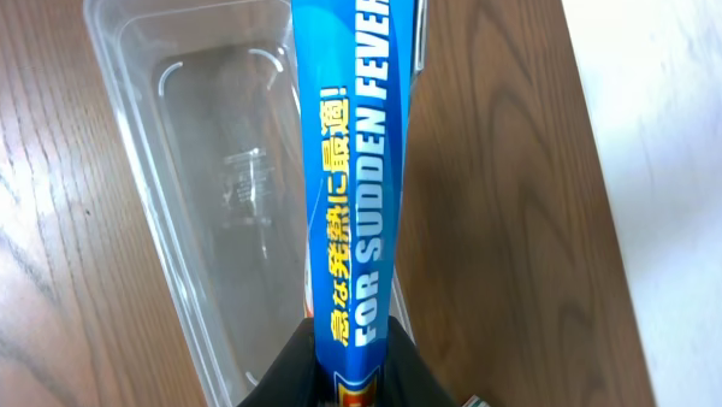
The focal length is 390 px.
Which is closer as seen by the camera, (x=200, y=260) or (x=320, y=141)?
(x=320, y=141)

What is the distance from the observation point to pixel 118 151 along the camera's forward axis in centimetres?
29.6

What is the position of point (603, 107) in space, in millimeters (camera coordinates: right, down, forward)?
(249, -99, 407)

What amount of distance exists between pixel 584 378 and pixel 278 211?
0.392 meters

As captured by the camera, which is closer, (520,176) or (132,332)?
(132,332)

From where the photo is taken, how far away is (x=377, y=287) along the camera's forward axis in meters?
0.069

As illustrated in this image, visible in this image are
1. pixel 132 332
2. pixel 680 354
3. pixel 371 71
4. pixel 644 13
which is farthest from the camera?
pixel 680 354

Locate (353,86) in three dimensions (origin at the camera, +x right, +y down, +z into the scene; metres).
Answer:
(-0.001, -0.019, 0.062)

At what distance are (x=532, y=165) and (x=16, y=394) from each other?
0.492m

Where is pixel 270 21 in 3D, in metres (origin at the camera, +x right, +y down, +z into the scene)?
(-0.078, -0.157, 0.332)

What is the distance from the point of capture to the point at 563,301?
0.435m

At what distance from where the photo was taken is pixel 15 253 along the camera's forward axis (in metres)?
0.275

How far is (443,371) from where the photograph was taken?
1.270ft

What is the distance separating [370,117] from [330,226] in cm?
2.0

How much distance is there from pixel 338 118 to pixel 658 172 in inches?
16.67

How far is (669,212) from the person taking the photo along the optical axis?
1.242 ft

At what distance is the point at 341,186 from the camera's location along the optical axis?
2.56 inches

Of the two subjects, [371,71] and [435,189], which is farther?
[435,189]

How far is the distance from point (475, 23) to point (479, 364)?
0.346 meters

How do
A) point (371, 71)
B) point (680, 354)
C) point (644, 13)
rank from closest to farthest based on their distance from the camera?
point (371, 71)
point (644, 13)
point (680, 354)

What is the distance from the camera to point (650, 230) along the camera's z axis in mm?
401

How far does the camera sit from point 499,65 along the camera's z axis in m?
0.406

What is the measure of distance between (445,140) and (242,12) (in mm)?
217
